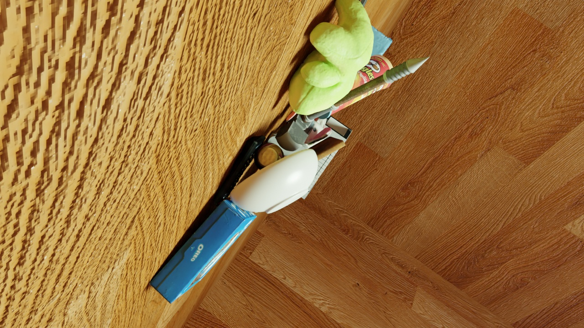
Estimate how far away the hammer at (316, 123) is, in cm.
75.1
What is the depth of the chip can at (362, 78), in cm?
98.4
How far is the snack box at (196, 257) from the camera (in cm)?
83.4
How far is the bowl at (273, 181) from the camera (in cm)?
76.7
